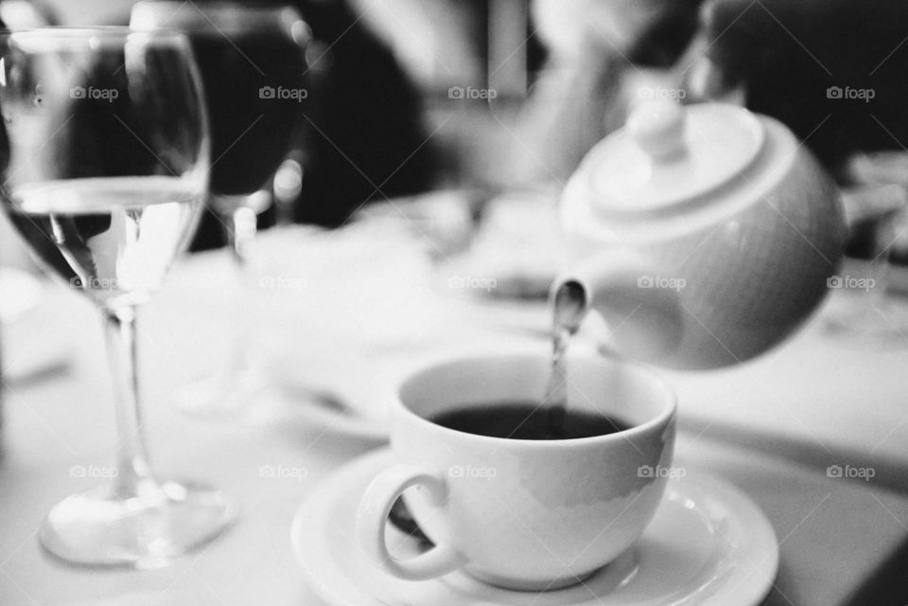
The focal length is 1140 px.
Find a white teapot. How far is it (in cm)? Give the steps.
Pixel: (700, 234)
Edges: (555, 282), (839, 203)
Size in the image = √((839 − 555)² + (282 − 203)²) = 295 px
Real size ≈ 11.7 cm
Depth = focal length × real size ÷ size in the image = 1140 × 11.7 ÷ 295 = 45.2 cm
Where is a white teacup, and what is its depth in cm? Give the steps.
Pixel: (521, 478)
Edges: (359, 509), (672, 438)
Size in the image = √((672 − 359)² + (509 − 438)²) = 321 px
Real size ≈ 10.1 cm
Depth = focal length × real size ÷ size in the image = 1140 × 10.1 ÷ 321 = 35.9 cm
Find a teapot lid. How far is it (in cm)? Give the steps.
Pixel: (670, 156)
Edges: (584, 187), (762, 124)
Size in the image = √((762 − 584)² + (187 − 124)²) = 189 px
Real size ≈ 7.6 cm
Depth = focal length × real size ÷ size in the image = 1140 × 7.6 ÷ 189 = 45.8 cm
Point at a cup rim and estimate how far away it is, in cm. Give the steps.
Pixel: (543, 443)
Edges: (395, 392), (676, 403)
Size in the image = √((676 − 395)² + (403 − 392)²) = 281 px
Real size ≈ 9.4 cm
Depth = focal length × real size ÷ size in the image = 1140 × 9.4 ÷ 281 = 38.1 cm
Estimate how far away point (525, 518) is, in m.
0.354
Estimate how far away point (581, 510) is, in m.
0.355
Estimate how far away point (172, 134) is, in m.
0.412
